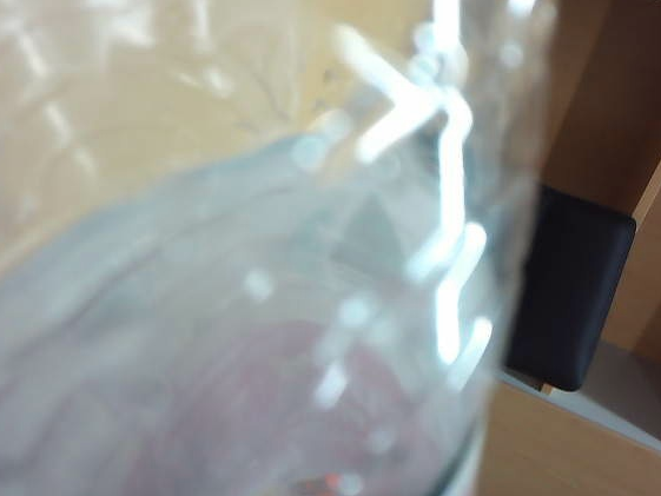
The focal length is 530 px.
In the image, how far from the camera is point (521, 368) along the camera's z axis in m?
1.102

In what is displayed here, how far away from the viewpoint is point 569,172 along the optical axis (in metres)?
1.529

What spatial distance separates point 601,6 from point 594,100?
23.7 centimetres

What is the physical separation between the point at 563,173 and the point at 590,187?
0.085m

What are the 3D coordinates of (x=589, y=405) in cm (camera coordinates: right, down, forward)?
(72.7, 44.3, 148.9)

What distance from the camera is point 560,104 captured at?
4.842 feet

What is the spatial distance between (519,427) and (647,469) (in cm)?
34.0

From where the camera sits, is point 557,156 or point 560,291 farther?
point 557,156

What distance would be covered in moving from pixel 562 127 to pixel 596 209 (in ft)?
1.364

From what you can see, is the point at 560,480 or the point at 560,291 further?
the point at 560,480

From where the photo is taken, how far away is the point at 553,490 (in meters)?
1.581

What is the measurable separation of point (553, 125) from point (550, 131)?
0.017m

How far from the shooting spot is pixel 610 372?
5.295ft

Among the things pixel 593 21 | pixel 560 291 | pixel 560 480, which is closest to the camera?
pixel 560 291

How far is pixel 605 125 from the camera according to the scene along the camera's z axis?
4.746ft

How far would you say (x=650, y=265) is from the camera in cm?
155.7

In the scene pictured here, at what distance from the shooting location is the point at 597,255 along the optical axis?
1.123m

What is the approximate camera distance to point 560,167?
1.534 metres

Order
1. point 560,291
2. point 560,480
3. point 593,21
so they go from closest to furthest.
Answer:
point 560,291 → point 593,21 → point 560,480

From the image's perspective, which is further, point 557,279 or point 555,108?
point 555,108

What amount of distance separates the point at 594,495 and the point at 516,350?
751 millimetres

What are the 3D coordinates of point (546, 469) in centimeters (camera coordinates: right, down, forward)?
(63.1, 64.8, 156.3)

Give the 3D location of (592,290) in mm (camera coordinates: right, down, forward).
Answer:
(545, 88, 1102)
